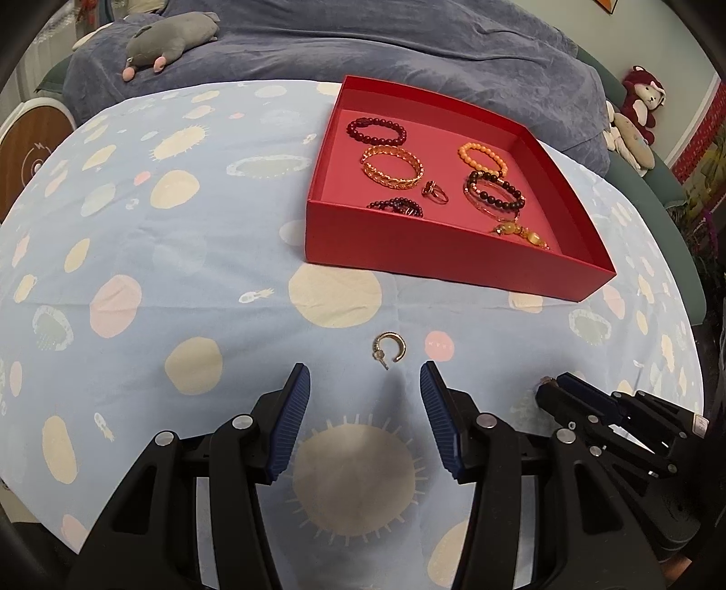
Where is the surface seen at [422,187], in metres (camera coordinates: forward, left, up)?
(0.228, -0.051, 0.094)

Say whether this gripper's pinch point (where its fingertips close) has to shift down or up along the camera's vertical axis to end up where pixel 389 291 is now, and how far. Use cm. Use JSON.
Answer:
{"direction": "up", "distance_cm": 3.7}

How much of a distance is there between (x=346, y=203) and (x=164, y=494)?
20.0cm

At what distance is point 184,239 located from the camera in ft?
0.528

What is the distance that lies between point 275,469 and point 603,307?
1.016ft

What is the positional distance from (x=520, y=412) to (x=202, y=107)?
460 millimetres

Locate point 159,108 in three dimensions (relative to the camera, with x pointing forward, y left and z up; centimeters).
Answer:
(25.7, 30.1, 27.4)

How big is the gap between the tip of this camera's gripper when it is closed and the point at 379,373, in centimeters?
1.7

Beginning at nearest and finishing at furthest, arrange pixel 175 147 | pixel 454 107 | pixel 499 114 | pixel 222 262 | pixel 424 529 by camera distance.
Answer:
pixel 424 529, pixel 222 262, pixel 175 147, pixel 454 107, pixel 499 114

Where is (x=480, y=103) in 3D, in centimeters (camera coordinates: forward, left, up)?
(68.0, -37.4, 61.1)

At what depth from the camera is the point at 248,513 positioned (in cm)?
4.4

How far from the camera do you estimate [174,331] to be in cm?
13.2

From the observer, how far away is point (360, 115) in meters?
0.281

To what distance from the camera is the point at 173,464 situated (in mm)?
54

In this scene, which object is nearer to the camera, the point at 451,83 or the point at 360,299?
the point at 360,299

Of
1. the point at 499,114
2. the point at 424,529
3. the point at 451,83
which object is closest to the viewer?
the point at 424,529

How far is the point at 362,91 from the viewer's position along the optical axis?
10.37 inches

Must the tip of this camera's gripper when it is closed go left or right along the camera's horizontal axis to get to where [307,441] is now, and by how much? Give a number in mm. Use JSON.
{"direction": "left", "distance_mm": 27}

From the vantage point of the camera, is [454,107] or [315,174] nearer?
[315,174]

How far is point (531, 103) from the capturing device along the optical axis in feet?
2.350

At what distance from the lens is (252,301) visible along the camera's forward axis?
15.0cm

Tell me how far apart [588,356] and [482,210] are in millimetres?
162

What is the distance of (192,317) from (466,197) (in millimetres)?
239

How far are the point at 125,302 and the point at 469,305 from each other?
227mm

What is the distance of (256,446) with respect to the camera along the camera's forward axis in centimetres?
7.0

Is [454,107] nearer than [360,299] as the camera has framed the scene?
No

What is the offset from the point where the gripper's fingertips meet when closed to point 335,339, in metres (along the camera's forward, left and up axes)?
(0.018, 0.015, 0.011)
